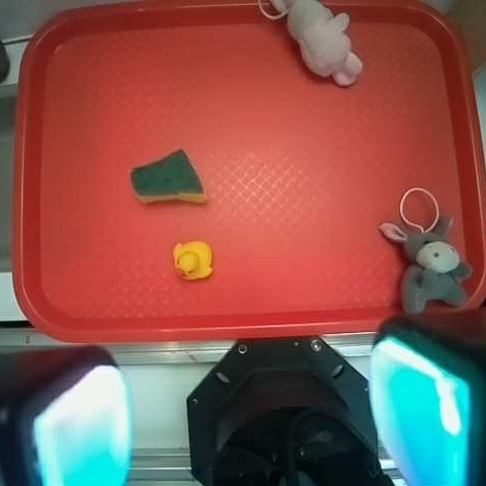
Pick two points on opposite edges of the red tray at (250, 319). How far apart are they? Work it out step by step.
Actual size ≈ 41.5 cm
Edges: (14, 176), (483, 159)
Size in the image = √((483 - 14)² + (176 - 159)²) = 469 px
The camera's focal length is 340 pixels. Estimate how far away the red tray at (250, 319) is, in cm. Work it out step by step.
Depth = focal length × actual size / size in the image = 340 × 41.5 / 469 = 30.1 cm
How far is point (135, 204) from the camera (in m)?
0.29
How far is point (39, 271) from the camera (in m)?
0.29
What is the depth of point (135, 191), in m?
0.28
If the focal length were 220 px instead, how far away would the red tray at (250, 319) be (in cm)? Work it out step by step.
Depth = focal length × actual size / size in the image = 220 × 41.5 / 469 = 19.5 cm
